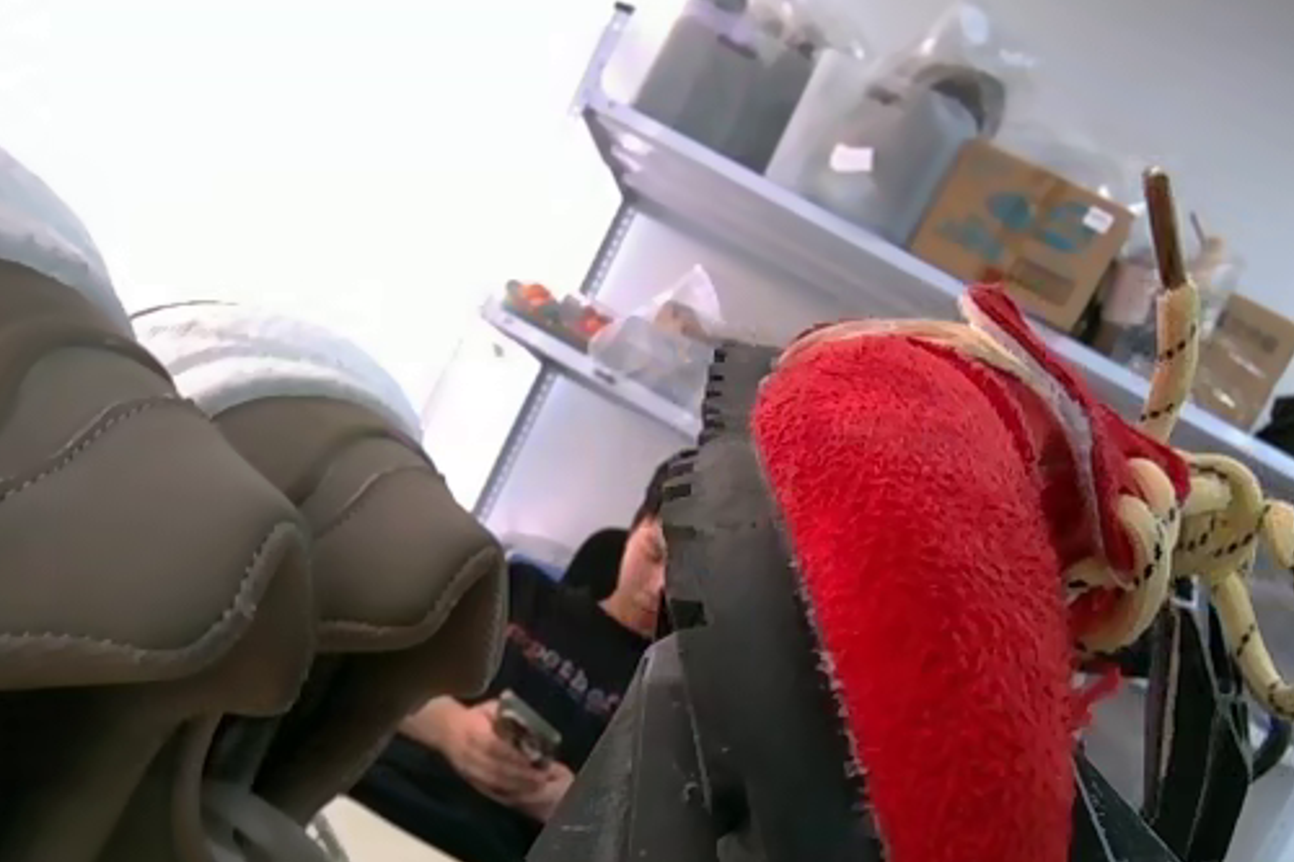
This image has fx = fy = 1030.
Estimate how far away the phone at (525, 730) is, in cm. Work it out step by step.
Real size ~ 7.3 cm
Edge pixels: (497, 706), (552, 754)
Apparent size = sqrt((552 - 497)**2 + (754 - 706)**2) = 73 px
Distance = focal length * real size / apparent size = 1030 * 7.3 / 73 = 103.0 cm
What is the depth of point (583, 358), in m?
1.658
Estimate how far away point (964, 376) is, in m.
0.082
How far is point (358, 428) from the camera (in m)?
0.216
